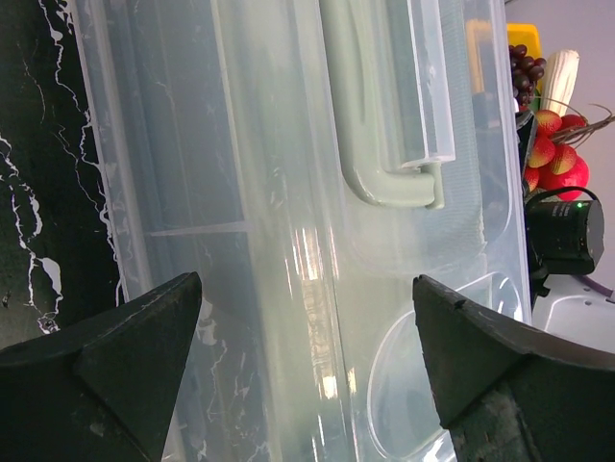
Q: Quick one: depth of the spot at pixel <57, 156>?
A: 259 mm
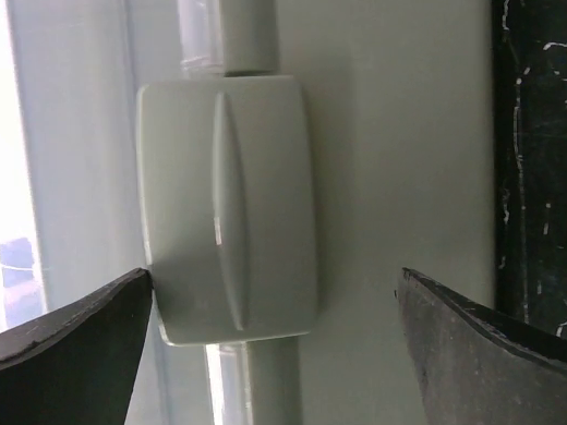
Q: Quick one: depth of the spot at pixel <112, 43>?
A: 172 mm
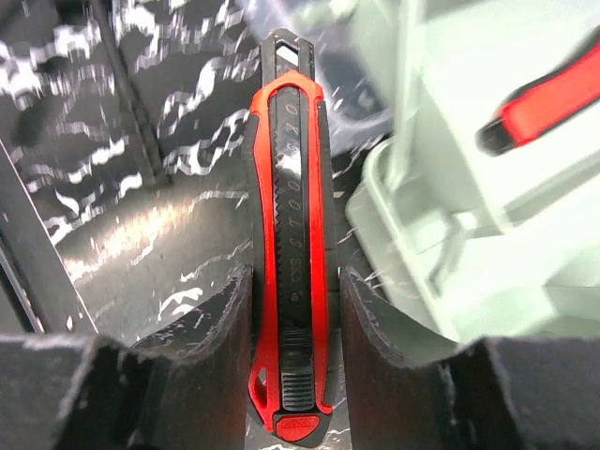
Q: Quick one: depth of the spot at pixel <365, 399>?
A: 83 mm
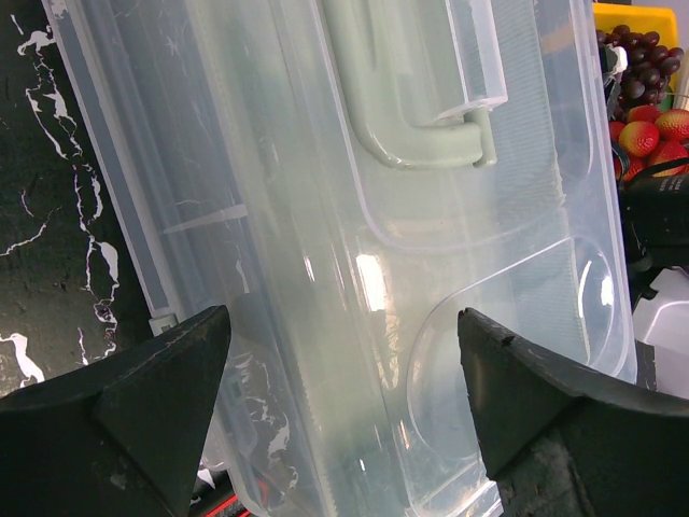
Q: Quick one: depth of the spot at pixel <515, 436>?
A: 98 mm
